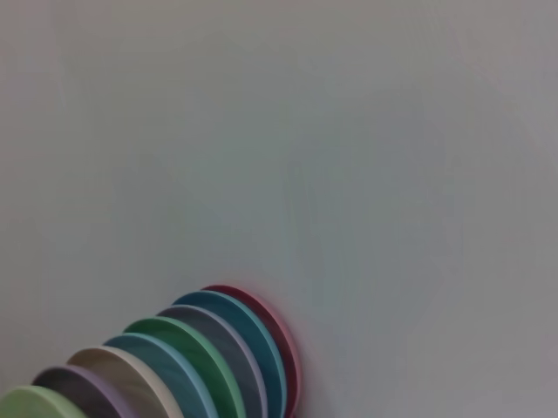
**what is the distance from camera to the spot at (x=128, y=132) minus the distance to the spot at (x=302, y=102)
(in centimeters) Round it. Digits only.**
15

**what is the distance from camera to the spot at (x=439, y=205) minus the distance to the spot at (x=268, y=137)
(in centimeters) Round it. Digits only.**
-9

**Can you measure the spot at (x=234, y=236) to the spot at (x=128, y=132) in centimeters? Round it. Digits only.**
21

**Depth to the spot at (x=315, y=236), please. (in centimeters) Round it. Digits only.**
56

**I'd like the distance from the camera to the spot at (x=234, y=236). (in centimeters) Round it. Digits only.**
62

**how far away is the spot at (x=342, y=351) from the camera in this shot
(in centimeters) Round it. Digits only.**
57

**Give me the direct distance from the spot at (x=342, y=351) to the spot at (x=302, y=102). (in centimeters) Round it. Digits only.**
27

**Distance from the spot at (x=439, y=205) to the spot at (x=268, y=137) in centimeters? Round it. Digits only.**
20

